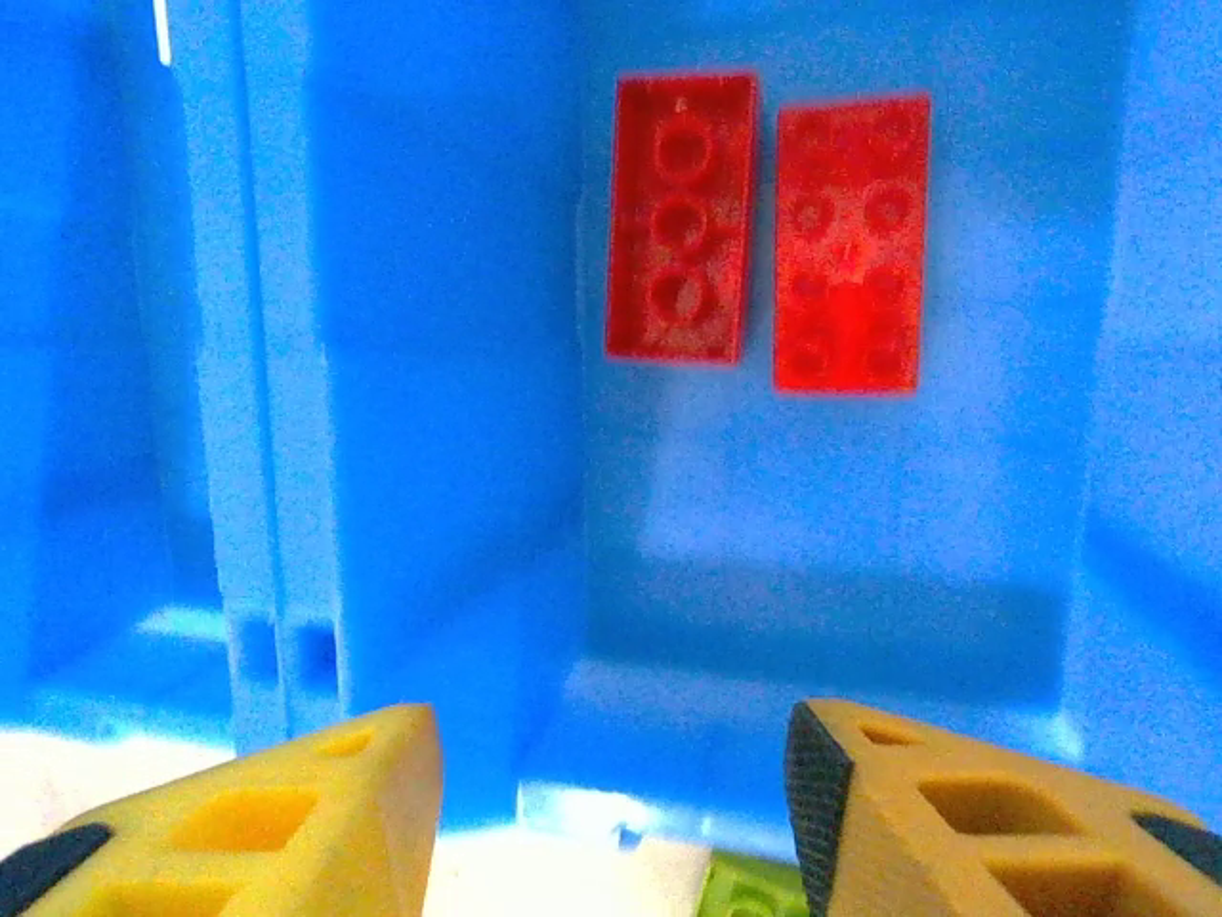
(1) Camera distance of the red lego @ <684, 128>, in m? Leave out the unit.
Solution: 0.173
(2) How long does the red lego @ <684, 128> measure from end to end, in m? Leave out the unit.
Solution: 0.065
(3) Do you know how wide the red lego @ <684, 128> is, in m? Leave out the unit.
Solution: 0.032
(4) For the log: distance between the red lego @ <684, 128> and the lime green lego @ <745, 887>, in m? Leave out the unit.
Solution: 0.205
